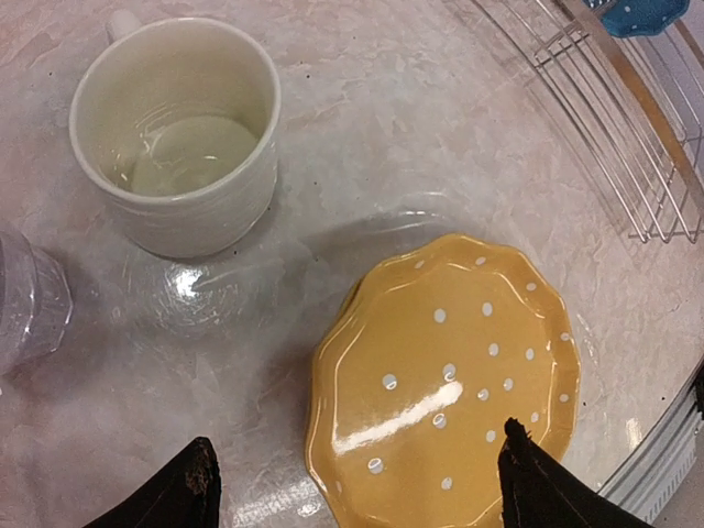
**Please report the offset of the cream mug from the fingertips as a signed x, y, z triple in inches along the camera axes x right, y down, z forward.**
(-3.9, -5.5, 3.8)

